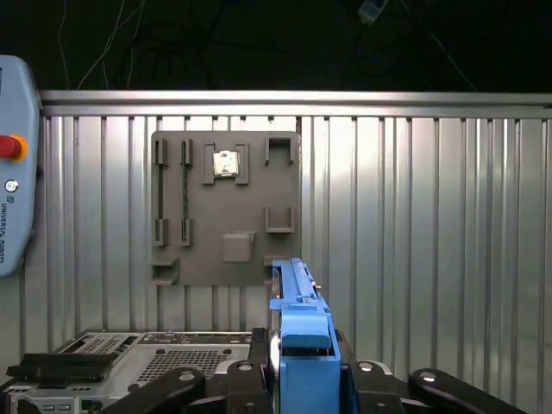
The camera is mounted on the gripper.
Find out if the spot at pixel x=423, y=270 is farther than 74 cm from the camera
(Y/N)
N
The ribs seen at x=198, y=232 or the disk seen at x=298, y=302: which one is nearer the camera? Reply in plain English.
Looks like the disk.
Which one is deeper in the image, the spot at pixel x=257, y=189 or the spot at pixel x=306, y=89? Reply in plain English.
The spot at pixel x=306, y=89.
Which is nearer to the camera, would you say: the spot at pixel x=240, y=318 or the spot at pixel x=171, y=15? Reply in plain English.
Closer: the spot at pixel x=240, y=318
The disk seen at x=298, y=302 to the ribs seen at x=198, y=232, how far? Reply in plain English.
I'd say 34.9 cm.
